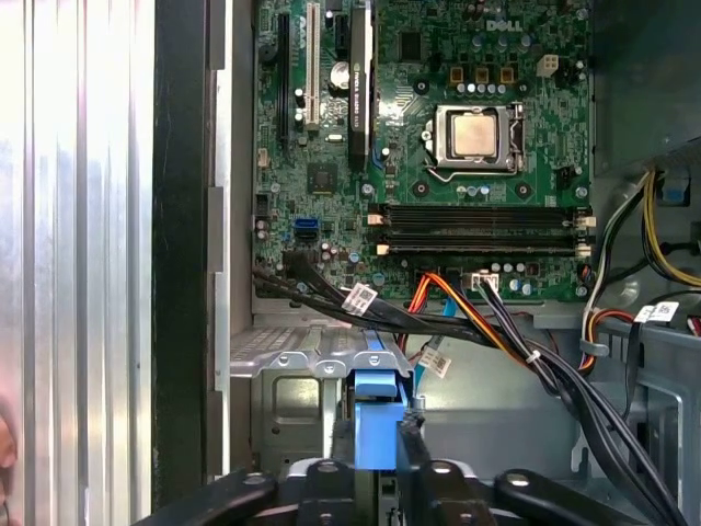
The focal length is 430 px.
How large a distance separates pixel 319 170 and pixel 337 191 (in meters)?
0.020

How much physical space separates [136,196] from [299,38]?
170 mm

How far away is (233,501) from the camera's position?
0.095 m

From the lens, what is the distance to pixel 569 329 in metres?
0.324

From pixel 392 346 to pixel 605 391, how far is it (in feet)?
0.524

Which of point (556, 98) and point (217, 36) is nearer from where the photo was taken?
point (217, 36)

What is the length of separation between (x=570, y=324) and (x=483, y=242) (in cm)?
9.3

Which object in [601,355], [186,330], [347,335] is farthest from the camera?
[601,355]

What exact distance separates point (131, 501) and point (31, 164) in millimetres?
269

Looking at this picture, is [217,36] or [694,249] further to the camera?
[694,249]

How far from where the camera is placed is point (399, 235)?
0.306 meters

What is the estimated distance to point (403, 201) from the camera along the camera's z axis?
0.315 meters

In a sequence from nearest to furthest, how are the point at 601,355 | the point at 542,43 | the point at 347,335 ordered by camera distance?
the point at 347,335, the point at 601,355, the point at 542,43

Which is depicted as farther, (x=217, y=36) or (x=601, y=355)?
(x=601, y=355)

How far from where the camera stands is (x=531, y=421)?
0.334 metres

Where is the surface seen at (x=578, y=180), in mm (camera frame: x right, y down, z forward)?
(169, -65, 318)

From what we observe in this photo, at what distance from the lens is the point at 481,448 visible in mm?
333

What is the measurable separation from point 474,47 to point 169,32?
0.236 metres

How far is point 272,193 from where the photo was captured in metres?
0.313

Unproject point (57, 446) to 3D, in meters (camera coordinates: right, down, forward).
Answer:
(-0.224, 0.136, 0.327)

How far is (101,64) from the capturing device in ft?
1.078

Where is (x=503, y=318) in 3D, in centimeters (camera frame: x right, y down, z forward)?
(9.5, 3.1, 26.9)

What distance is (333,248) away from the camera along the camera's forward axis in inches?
11.98
